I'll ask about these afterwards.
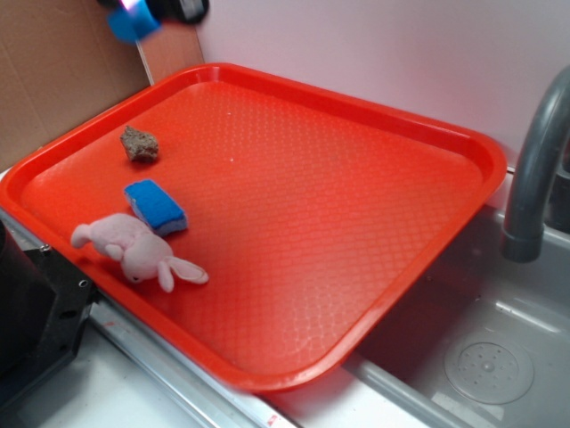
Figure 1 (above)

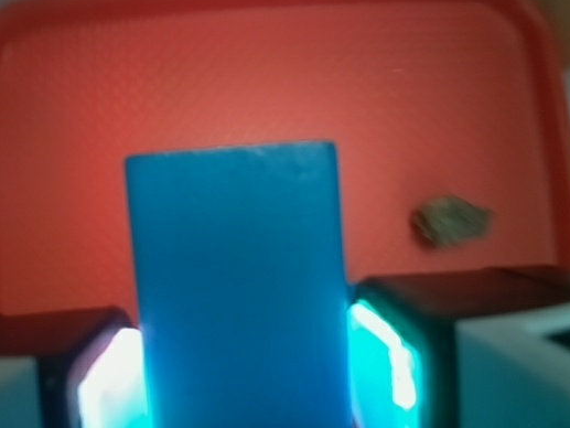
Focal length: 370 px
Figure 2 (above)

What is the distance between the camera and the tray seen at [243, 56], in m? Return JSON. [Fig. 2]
{"result_m": 0.236}
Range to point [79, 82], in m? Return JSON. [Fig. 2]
{"result_m": 0.224}
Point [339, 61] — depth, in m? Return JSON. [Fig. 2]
{"result_m": 0.243}
